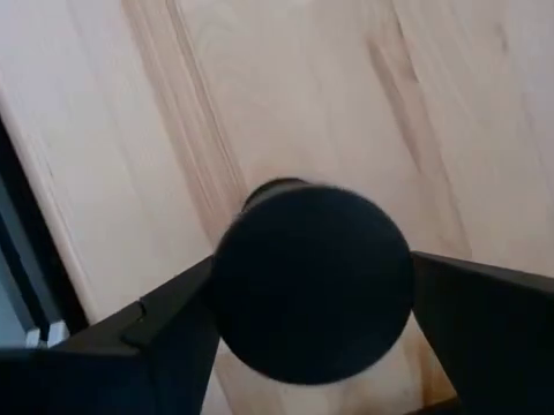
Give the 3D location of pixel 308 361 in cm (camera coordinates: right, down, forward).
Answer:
(0.7, 3.5, 8.5)

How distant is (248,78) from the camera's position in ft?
0.573

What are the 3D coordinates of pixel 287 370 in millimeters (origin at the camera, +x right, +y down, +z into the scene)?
(3, 37, 86)

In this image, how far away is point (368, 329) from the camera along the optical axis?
0.280 ft

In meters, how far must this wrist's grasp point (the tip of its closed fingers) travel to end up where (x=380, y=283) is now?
0.026

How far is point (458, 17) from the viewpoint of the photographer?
172mm

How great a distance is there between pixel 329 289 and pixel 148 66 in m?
0.142

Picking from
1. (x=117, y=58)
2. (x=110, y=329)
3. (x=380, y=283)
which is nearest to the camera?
(x=110, y=329)

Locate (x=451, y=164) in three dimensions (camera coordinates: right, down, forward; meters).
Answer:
(0.085, -0.021, 0.179)

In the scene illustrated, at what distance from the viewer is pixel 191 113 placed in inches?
6.94

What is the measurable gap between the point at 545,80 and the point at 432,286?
15.0 cm

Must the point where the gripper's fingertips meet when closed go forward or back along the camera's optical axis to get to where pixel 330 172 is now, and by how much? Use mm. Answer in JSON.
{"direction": "forward", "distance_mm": 70}

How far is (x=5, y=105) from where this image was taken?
17.6cm

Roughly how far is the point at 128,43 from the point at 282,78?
0.072 meters

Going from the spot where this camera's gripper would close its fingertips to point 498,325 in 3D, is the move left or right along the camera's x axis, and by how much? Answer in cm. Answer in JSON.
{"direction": "right", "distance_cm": 2.7}

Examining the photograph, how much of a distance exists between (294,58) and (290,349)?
5.32 inches

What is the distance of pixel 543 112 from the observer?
6.96 inches

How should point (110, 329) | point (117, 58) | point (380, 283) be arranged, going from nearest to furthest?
point (110, 329), point (380, 283), point (117, 58)

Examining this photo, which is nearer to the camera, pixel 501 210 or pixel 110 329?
pixel 110 329

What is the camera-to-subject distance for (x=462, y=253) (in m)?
0.183

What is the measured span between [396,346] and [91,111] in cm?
18.7

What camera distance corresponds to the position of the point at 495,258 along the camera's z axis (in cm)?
18.4

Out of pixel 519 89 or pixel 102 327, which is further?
pixel 519 89

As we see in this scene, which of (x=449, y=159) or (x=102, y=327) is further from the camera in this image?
(x=449, y=159)

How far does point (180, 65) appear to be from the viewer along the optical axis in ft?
0.571

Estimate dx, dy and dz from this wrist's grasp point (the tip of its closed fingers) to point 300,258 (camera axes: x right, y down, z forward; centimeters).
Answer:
(-0.8, -0.7, -2.6)

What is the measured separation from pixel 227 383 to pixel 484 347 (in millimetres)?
149
